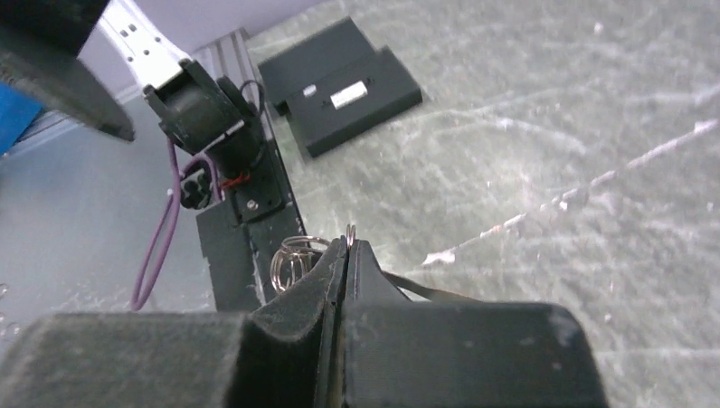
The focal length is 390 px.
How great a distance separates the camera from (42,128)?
71.2 centimetres

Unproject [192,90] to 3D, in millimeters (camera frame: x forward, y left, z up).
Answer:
(402, 172, 117)

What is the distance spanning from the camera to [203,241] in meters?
0.48

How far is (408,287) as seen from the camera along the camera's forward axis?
389mm

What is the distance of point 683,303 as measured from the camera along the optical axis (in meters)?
0.32

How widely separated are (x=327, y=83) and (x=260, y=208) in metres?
0.19

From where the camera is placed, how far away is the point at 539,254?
36.9cm

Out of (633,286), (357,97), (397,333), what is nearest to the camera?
(397,333)

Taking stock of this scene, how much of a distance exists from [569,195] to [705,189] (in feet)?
0.38

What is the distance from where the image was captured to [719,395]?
28.4 cm

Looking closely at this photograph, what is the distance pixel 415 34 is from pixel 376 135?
18.4cm

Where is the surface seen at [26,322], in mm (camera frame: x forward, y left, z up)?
(502, 422, -150)

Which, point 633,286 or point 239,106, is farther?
point 239,106

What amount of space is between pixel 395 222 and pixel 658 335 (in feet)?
0.82

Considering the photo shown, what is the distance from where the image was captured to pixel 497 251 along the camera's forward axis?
381 mm

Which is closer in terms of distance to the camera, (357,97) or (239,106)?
(239,106)

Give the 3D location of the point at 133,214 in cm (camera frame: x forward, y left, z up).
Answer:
(54.0, 31.0, -1.5)

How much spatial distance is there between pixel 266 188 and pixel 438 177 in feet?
0.69

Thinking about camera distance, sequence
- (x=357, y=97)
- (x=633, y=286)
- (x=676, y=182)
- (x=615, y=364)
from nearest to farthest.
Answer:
(x=615, y=364) < (x=633, y=286) < (x=676, y=182) < (x=357, y=97)

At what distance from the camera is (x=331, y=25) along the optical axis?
0.63 m

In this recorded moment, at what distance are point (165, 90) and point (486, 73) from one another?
0.37 m

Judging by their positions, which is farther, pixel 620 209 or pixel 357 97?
pixel 357 97

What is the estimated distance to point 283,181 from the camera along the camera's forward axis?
495 mm
